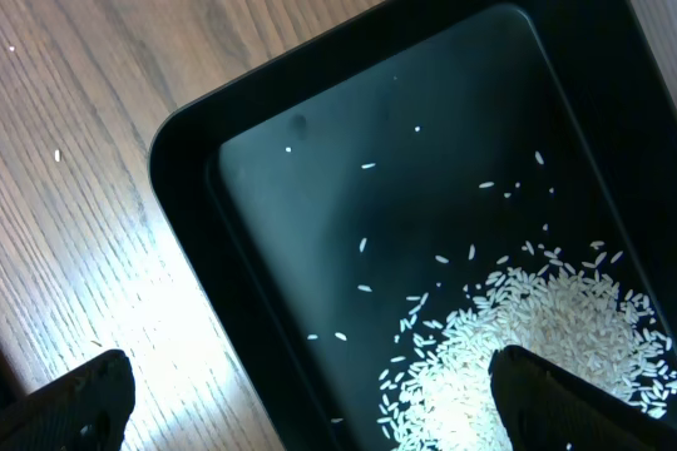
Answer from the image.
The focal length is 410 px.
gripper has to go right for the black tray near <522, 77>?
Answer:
yes
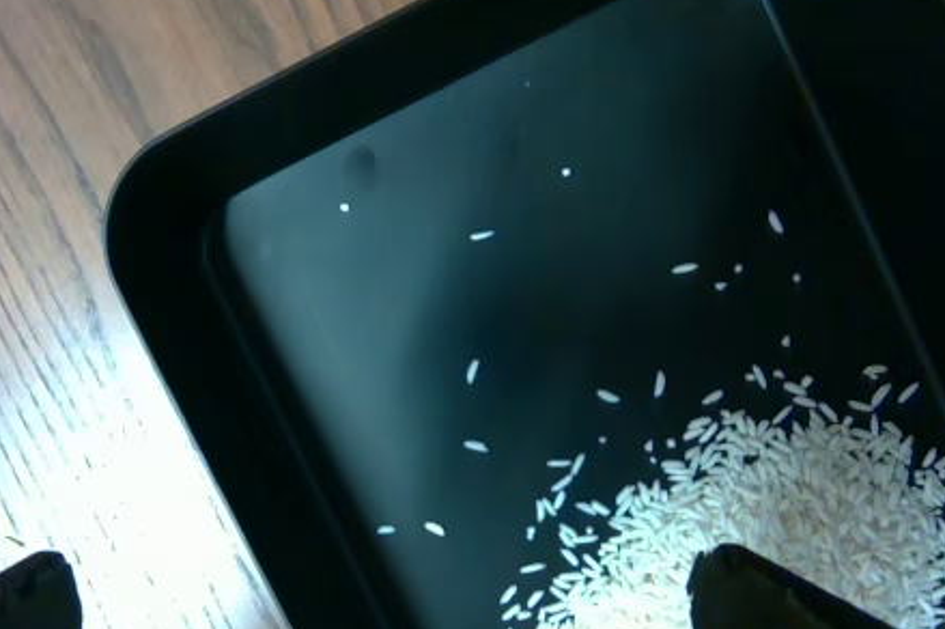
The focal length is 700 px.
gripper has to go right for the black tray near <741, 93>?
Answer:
yes
